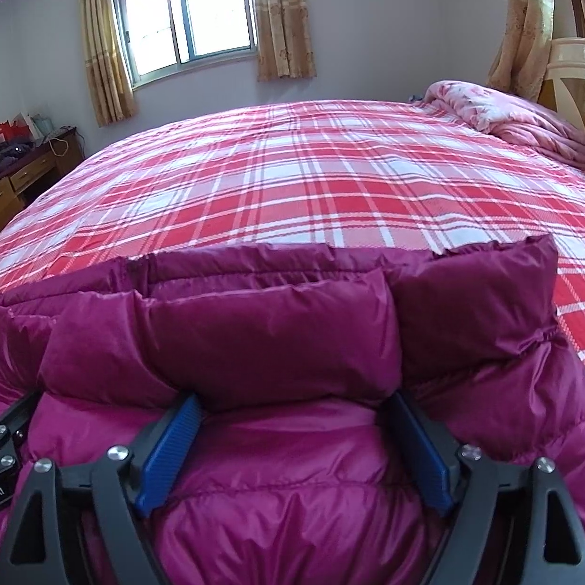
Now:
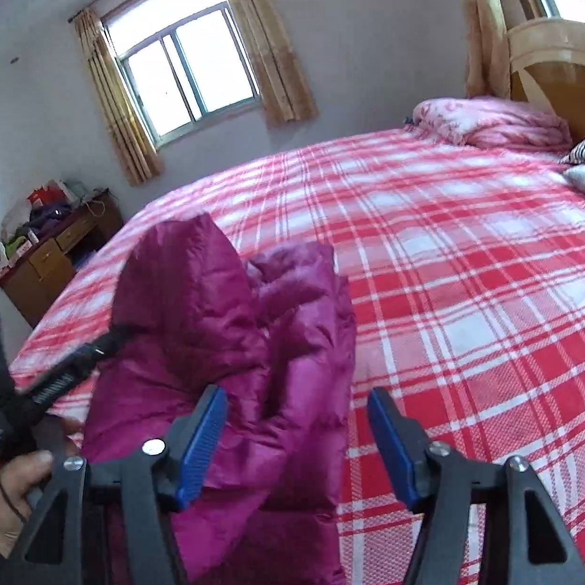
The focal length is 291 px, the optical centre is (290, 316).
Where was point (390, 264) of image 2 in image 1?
hidden
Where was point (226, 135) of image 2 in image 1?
[210, 82]
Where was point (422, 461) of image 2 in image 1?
on the gripper
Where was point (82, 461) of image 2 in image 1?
on the gripper
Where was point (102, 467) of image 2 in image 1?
on the gripper
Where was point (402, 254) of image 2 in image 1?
hidden
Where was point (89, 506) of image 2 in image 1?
on the gripper
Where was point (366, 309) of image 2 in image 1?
hidden
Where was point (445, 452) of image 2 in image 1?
on the gripper
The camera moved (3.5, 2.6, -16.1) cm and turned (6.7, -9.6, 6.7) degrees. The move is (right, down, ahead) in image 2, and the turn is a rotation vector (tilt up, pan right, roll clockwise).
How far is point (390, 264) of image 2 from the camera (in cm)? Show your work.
In image 1: hidden, so can't triangulate
Depth ≈ 32.6 cm
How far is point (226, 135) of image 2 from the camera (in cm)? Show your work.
In image 1: (210, 82)
Lens distortion: too large to triangulate
Depth ≈ 184.9 cm
